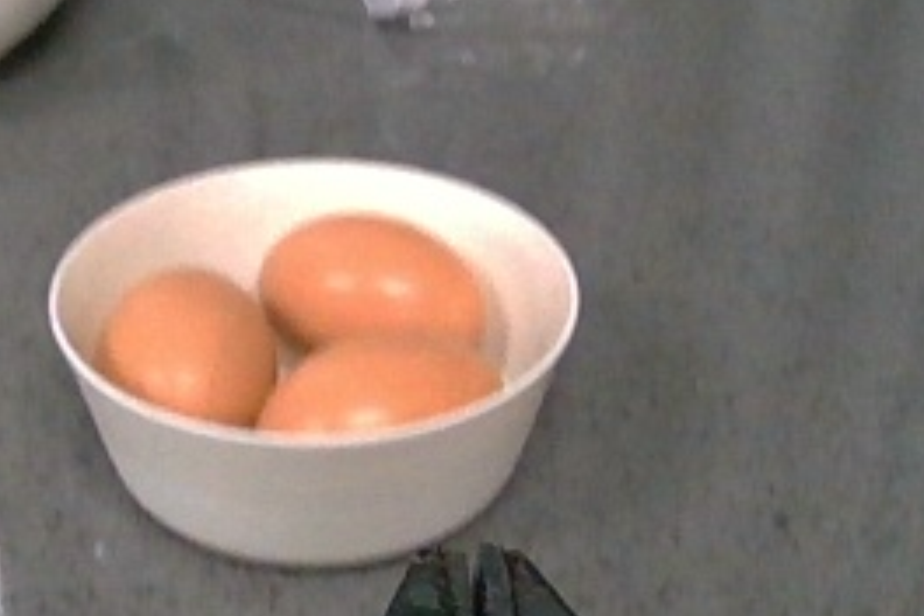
Could a parallel gripper set to 30 cm close around the white bowl?
yes
depth of the white bowl
Tell me briefly.
28.1 cm.
